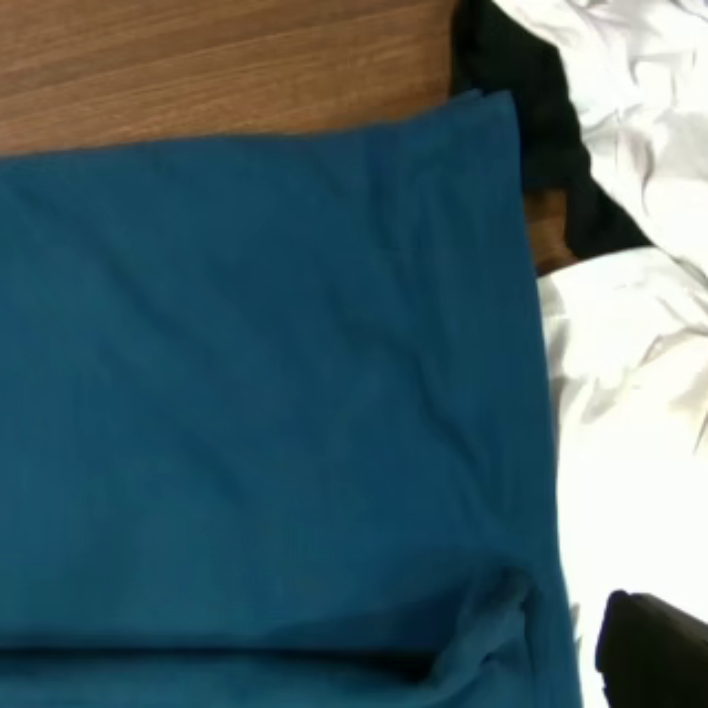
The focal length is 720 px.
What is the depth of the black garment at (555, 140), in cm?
34.1
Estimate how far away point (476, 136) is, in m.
0.329
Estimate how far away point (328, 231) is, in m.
0.348
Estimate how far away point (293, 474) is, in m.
0.341
